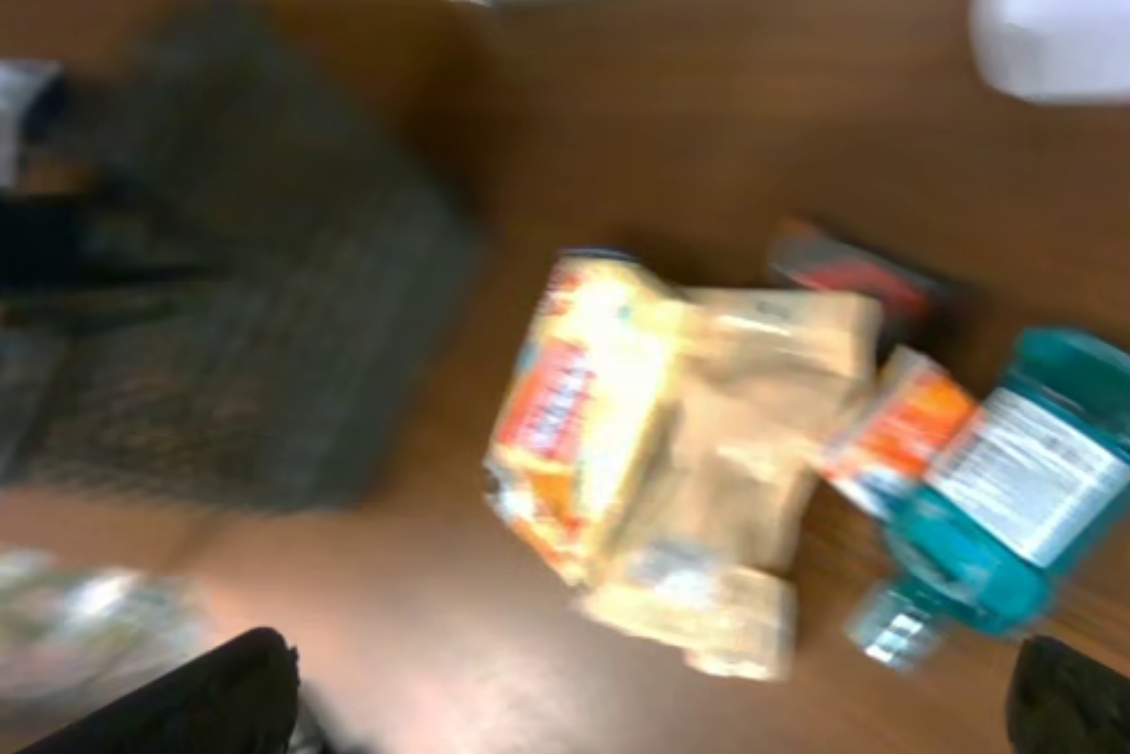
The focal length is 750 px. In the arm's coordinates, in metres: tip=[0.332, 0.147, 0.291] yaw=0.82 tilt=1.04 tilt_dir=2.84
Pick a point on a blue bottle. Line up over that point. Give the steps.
Blue bottle: at (1082, 427)
Going straight down, the gripper lands at: (1069, 743)
Offset right in the image ≈ 0.037 m
Offset up in the image ≈ 0.123 m
Image right, in the arm's axes = (cos(yaw), sin(yaw)) = (cos(0.82), sin(0.82)) = (0.682, 0.731)
Image up, in the arm's axes = (-sin(yaw), cos(yaw)) = (-0.731, 0.682)
Move = offset right × image right + offset up × image up = 0.037 × (0.682, 0.731) + 0.123 × (-0.731, 0.682) = (-0.065, 0.111) m
New position = tip + move = (0.332, 0.147) + (-0.065, 0.111) = (0.267, 0.258) m
Distance to move = √((-0.065)² + 0.111²) = 0.129 m
Lined up already (within 0.02 m)? 0.129 ≥ 0.02, so no
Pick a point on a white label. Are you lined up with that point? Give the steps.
White label: at (1027, 473)
Going straight down, the gripper lands at: (1069, 743)
Offset right in the image ≈ 0.012 m (as if seen from straight overhead; perspective puts the point's pixel left of the landing spot)
Offset up in the image ≈ 0.107 m
Image right, in the arm's axes = (cos(yaw), sin(yaw)) = (cos(0.82), sin(0.82)) = (0.682, 0.731)
Image up, in the arm's axes = (-sin(yaw), cos(yaw)) = (-0.731, 0.682)
Move = offset right × image right + offset up × image up = 0.012 × (0.682, 0.731) + 0.107 × (-0.731, 0.682) = (-0.070, 0.082) m
New position = tip + move = (0.332, 0.147) + (-0.070, 0.082) = (0.262, 0.229) m
Distance to move = √((-0.070)² + 0.082²) = 0.108 m
Lined up (within 0.02 m)? 0.108 ≥ 0.02, so no
